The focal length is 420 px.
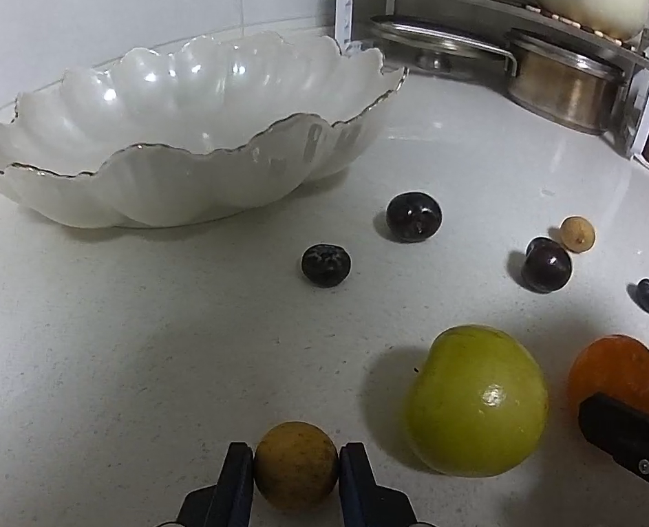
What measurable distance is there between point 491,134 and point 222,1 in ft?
1.082

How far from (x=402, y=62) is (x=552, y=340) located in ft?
1.710

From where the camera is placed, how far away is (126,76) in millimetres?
330

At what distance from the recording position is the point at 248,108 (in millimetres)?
346

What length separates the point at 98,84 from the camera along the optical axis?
1.027 ft

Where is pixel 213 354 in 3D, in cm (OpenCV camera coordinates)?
(-4.4, 3.6, 16.1)

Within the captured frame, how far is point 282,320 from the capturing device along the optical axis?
0.581 feet

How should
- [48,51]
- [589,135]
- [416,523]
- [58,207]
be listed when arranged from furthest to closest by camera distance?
[589,135] → [48,51] → [58,207] → [416,523]

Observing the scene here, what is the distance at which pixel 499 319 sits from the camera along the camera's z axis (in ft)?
0.604

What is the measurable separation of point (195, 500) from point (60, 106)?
1.101 feet

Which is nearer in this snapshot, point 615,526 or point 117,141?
point 615,526

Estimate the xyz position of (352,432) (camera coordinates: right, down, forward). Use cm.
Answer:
(1.0, 5.8, 13.8)

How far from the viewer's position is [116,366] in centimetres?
15.4

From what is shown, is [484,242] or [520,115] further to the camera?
[520,115]

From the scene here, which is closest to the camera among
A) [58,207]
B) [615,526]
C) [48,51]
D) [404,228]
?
[615,526]

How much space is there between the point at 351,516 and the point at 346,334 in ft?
0.300

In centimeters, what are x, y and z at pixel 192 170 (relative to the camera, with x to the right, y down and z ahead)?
(-5.3, -4.0, 16.5)

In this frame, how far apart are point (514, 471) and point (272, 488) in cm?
8.7

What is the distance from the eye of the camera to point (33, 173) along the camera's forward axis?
0.147m

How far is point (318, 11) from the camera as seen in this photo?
1.774 ft

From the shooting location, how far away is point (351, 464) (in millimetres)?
98

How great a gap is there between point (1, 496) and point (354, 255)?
19.2 centimetres
